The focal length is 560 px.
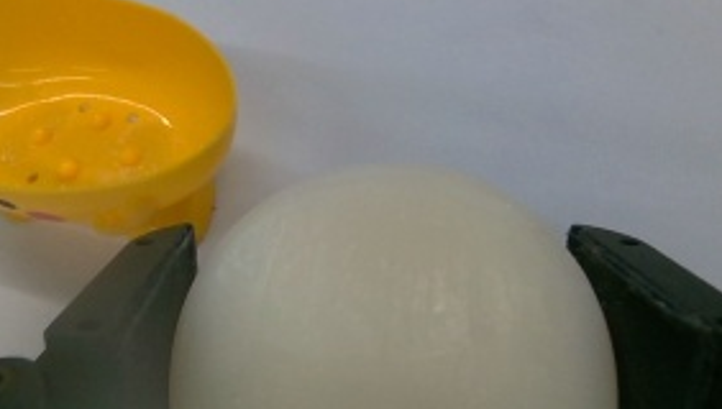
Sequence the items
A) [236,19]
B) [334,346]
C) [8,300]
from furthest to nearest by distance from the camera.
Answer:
[236,19]
[8,300]
[334,346]

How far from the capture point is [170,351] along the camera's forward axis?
8.1cm

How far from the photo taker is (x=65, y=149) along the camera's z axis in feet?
0.611

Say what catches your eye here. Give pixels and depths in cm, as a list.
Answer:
- orange bowl (55, 108): 19.3 cm
- ball (390, 361): 6.5 cm

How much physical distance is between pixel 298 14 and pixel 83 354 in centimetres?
21.2

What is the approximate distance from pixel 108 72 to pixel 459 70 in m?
0.134

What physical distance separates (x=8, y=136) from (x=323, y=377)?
0.581ft

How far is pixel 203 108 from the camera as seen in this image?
17.7 centimetres

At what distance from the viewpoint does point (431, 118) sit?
0.710 ft

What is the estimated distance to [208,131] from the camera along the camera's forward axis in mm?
175

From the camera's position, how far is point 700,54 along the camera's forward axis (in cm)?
22.7

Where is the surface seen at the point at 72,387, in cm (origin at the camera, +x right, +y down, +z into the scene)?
(-3.4, 2.2, 6.3)

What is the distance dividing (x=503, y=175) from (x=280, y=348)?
150mm

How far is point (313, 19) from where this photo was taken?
0.246 meters

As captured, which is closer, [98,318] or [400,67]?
[98,318]

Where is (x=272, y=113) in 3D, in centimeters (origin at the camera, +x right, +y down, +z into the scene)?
(-3.5, -3.6, 22.1)

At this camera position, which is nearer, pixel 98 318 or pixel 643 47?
pixel 98 318

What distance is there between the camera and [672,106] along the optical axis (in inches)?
8.46
